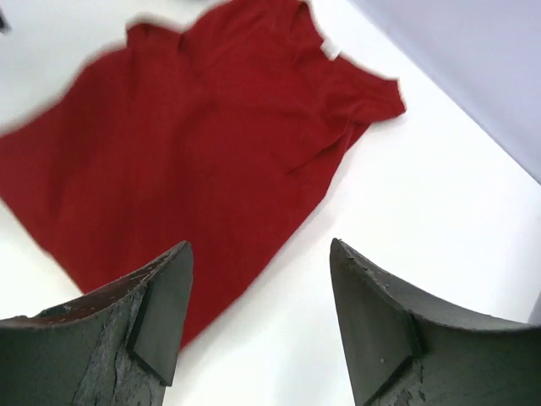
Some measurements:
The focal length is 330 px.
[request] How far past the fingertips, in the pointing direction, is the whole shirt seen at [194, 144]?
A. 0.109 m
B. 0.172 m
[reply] B
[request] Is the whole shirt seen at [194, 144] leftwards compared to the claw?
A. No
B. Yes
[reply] B
